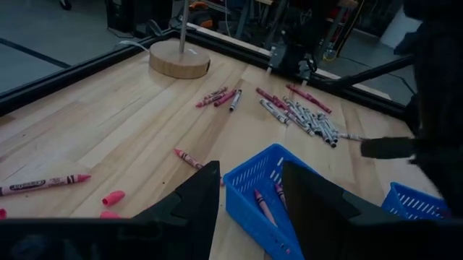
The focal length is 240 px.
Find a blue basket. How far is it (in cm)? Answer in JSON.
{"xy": [256, 174], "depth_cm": 31.7}
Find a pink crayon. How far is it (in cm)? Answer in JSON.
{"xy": [34, 185], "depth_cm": 25.0}
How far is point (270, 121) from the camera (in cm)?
47.9
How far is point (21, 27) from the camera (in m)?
2.278
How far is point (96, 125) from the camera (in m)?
0.349
